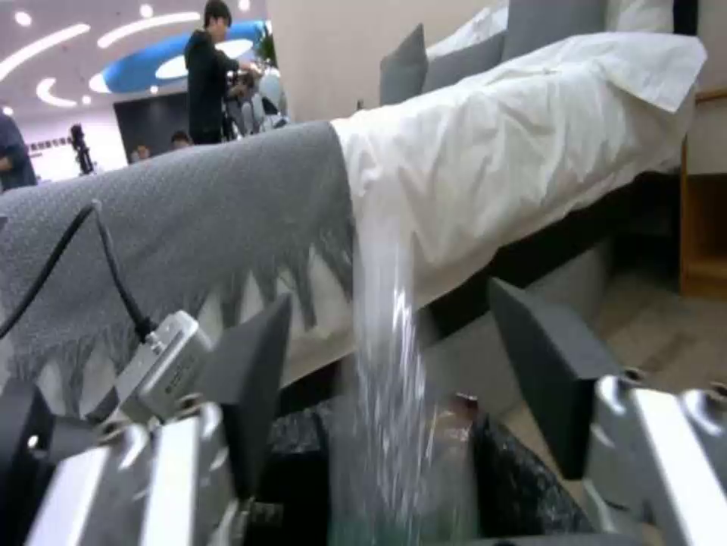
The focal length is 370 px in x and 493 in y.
[request] Need the farther of the surface at <342, 266> and the surface at <92, 371> from the camera.
(A) the surface at <92, 371>
(B) the surface at <342, 266>
[reply] B
[request] closer one? the surface at <220, 21> / the surface at <276, 58>
(A) the surface at <220, 21>
(B) the surface at <276, 58>
[reply] A
[request] Can you tell how far the surface at <275, 45> is from the camera?
(A) 302 centimeters
(B) 436 centimeters
(C) 630 centimeters
[reply] B
[request] Am I right that the surface at <187, 163> is closer to the camera than the surface at <566, 97>, or not?
(A) No
(B) Yes
[reply] B
